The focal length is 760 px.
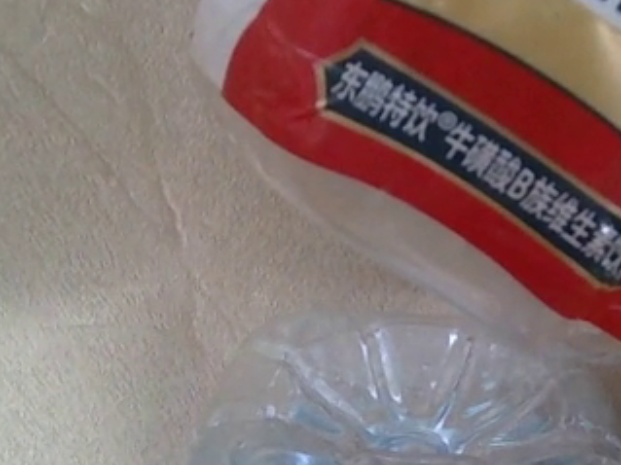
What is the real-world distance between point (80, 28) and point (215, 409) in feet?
0.213

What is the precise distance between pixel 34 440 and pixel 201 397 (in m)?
0.033

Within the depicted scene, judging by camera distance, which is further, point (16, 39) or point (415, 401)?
point (16, 39)

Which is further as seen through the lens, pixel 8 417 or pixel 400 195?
pixel 8 417

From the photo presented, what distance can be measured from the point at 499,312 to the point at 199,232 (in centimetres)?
7.1

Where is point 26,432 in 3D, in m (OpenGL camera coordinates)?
(-0.051, -0.036, -0.143)

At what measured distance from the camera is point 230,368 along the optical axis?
0.437 ft

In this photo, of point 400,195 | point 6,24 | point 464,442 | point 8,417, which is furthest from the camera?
point 8,417

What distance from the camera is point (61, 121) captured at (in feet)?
0.408

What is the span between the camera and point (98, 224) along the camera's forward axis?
0.129 m

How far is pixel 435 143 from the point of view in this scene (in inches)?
2.32

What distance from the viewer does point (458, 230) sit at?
6.1 centimetres

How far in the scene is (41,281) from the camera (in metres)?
0.134

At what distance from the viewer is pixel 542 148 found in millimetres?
57

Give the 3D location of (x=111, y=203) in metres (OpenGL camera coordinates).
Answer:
(-0.031, 0.005, -0.128)

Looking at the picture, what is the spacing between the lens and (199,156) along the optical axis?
12.3 centimetres

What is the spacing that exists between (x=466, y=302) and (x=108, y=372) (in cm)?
8.7
